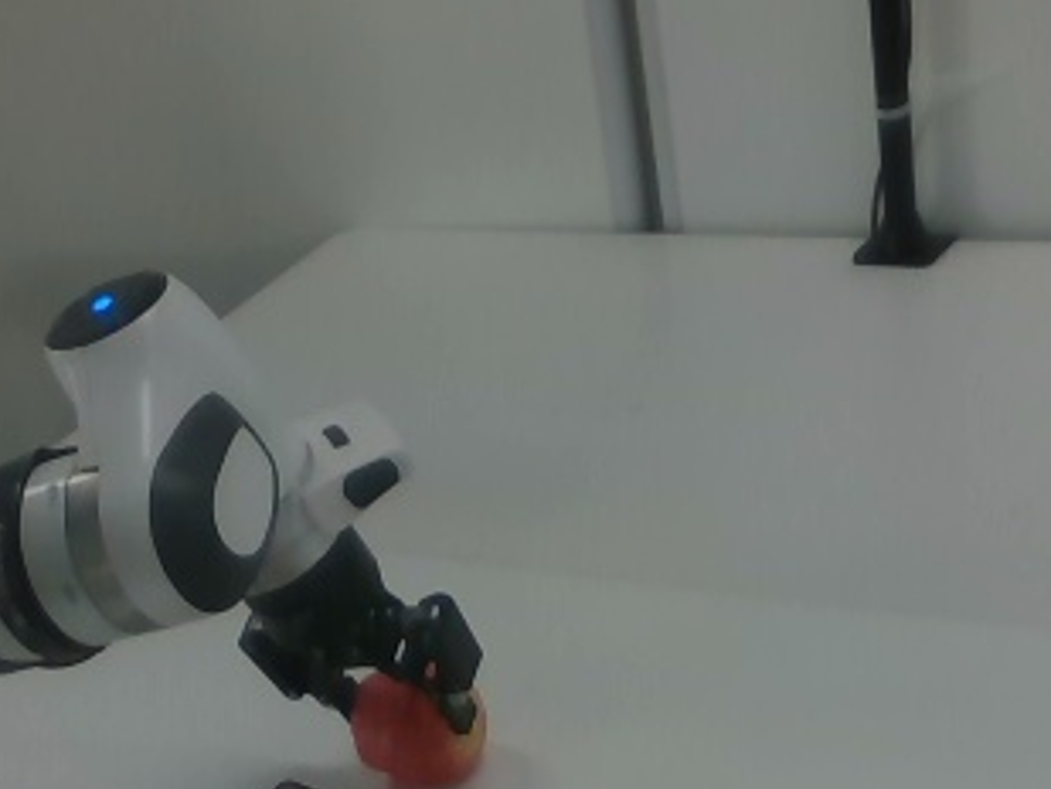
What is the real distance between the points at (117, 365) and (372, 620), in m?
0.236
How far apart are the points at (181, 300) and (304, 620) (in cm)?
20.2
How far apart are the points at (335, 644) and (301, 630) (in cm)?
5.1
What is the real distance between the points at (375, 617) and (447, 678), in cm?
6.3
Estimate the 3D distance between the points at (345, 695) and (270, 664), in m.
0.054
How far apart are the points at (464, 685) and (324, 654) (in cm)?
8.3
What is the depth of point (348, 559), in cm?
113.9
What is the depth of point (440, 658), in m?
1.173
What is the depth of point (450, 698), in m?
1.215
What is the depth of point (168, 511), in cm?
96.9
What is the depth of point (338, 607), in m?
1.141
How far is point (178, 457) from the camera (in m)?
0.983
